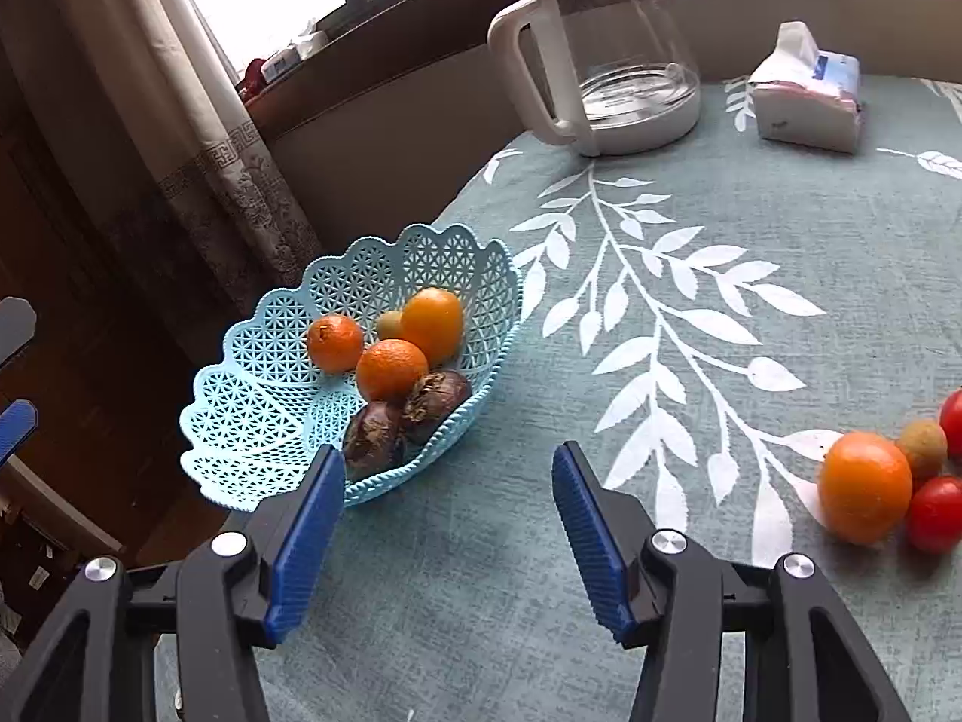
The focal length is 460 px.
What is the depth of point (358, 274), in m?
0.337
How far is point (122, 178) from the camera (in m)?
1.044
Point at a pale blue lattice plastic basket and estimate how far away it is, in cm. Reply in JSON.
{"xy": [258, 420], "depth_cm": 28.5}
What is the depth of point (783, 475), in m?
0.145
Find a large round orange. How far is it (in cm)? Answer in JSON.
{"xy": [392, 365], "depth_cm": 24.1}
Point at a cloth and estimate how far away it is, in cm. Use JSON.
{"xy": [814, 294], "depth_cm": 19.0}
